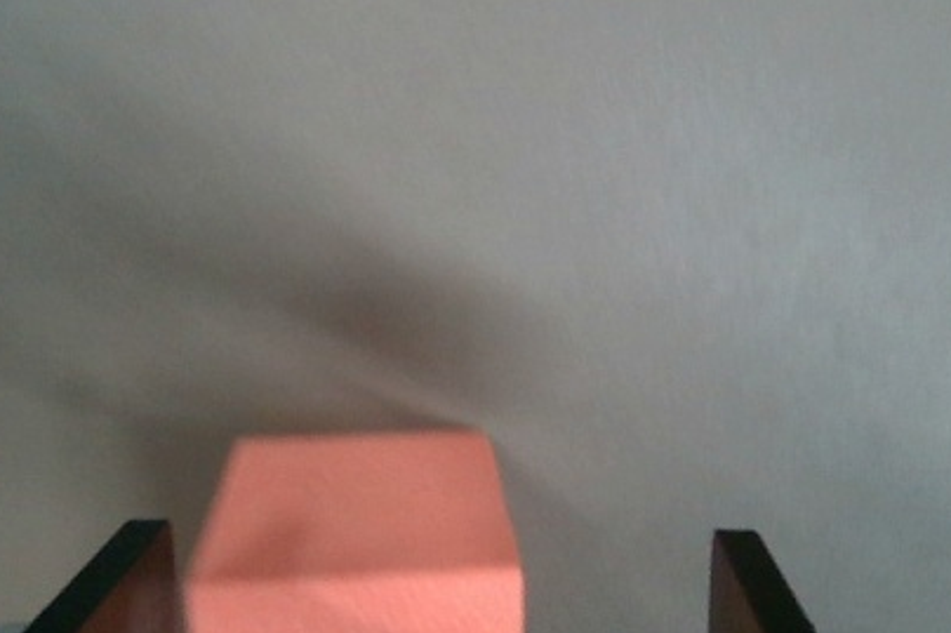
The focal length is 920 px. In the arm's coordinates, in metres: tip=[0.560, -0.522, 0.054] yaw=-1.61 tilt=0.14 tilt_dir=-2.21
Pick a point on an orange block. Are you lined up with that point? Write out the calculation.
Orange block: at (358, 598)
Spot straight below the gripper: (444, 573)
Error right in the picture ≈ -0.015 m
Error up in the picture ≈ -0.001 m
Picture right, in the arm's axes = (cos(yaw), sin(yaw)) = (cos(-1.61), sin(-1.61)) = (-0.039, -0.999)
Picture up, in the arm's axes = (-sin(yaw), cos(yaw)) = (0.999, -0.039)
Move = error right * picture right + error up * picture up = -0.015 * (-0.039, -0.999) + (-0.001) * (0.999, -0.039) = (0.000, 0.015) m
Target = tip + move = (0.560, -0.522) + (0.000, 0.015) = (0.560, -0.507) m
Distance to move = sqrt(0.000^2 + 0.015^2) = 0.015 m
Lined up (within 0.02 m)? 0.015 < 0.02, so yes
